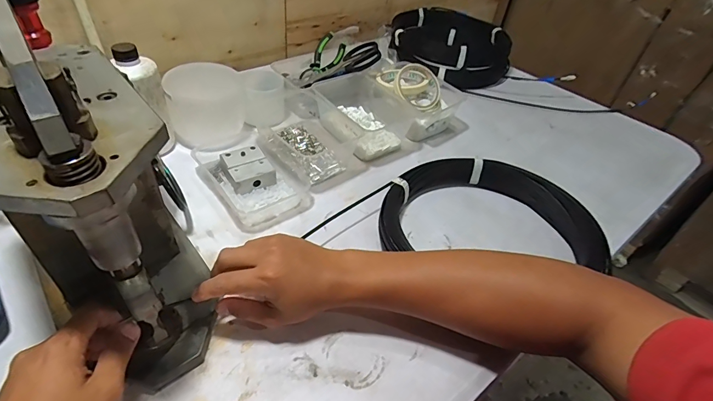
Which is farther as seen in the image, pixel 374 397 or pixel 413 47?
pixel 413 47

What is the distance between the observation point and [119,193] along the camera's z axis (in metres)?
0.244

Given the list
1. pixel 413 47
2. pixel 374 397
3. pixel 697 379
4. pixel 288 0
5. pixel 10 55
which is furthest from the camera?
pixel 288 0

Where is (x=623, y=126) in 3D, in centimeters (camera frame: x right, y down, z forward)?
(53.9, -14.9, 80.1)

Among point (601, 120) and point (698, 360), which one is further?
point (601, 120)

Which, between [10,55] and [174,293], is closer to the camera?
[10,55]

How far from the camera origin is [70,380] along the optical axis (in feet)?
0.854

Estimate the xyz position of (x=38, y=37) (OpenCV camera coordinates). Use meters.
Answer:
(-0.315, -0.161, 0.362)

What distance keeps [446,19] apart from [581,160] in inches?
20.20

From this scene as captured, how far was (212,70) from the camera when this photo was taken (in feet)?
2.052

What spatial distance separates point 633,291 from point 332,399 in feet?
0.933

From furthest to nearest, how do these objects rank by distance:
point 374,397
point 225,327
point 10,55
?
point 225,327 → point 374,397 → point 10,55

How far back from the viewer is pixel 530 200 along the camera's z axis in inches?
22.89

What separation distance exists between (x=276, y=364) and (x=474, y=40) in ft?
2.966

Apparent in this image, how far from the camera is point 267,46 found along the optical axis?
98.2 cm

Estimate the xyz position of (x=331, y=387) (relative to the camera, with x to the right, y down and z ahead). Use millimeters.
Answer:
(-25, 181, 368)

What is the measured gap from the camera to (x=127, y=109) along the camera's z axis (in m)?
0.293

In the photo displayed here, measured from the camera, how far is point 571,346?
0.337 meters

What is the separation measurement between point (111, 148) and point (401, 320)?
1.065ft

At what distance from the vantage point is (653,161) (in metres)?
0.718

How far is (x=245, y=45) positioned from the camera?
932 mm

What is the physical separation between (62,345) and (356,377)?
251 mm

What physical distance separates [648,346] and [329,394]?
0.262 meters
